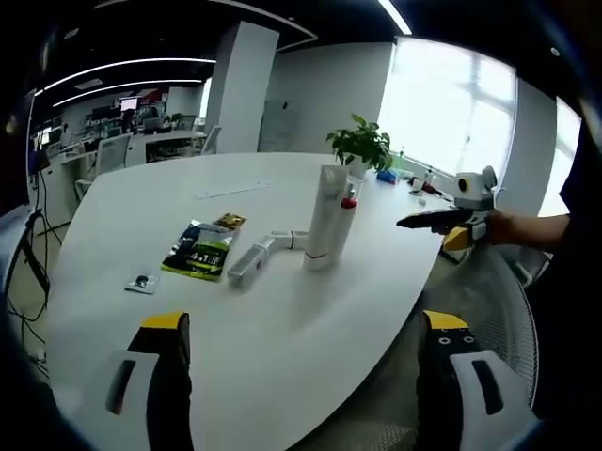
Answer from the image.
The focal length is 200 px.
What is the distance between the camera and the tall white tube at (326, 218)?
The distance from the camera to the tall white tube at (326, 218) is 304 mm.
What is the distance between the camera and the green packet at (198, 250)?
The distance from the camera to the green packet at (198, 250) is 332 mm.
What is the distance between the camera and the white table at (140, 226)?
The distance from the camera to the white table at (140, 226) is 352 mm.
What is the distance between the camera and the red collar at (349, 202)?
The distance from the camera to the red collar at (349, 202) is 322 mm.
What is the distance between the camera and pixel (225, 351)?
The distance from the camera to pixel (225, 351) is 191 mm.
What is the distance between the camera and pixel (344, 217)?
The distance from the camera to pixel (344, 217) is 329 mm.
